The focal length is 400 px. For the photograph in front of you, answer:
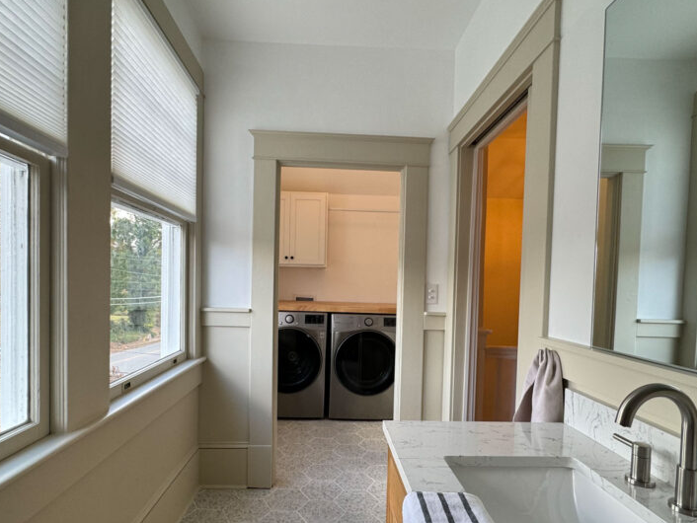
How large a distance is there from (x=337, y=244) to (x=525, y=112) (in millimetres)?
2959

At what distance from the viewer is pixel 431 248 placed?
247 cm

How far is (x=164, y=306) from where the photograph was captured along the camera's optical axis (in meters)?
2.03

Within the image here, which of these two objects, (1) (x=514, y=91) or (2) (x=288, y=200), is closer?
(1) (x=514, y=91)

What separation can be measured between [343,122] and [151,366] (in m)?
1.71

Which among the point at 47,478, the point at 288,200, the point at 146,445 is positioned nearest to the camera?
the point at 47,478

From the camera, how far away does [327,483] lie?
2.40 metres

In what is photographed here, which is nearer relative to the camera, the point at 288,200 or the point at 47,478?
the point at 47,478

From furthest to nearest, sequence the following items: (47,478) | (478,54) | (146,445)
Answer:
1. (478,54)
2. (146,445)
3. (47,478)

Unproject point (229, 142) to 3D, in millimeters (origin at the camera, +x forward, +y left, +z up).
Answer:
(2427, 706, 686)

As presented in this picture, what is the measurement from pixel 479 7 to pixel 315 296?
10.7 feet

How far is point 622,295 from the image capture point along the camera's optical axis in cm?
101

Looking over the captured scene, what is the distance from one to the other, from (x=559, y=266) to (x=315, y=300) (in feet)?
11.7

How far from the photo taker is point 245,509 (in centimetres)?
208

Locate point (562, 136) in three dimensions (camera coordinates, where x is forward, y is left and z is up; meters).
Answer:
(1.35, -0.69, 0.39)

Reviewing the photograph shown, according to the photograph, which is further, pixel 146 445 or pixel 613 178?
pixel 146 445

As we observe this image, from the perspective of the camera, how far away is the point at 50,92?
3.59ft

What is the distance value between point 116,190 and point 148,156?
0.28m

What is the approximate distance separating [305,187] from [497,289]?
225 cm

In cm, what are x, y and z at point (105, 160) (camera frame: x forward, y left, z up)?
(135, 81, 33)

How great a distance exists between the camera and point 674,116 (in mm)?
891

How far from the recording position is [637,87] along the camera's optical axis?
103cm

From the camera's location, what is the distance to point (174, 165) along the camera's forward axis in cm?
198
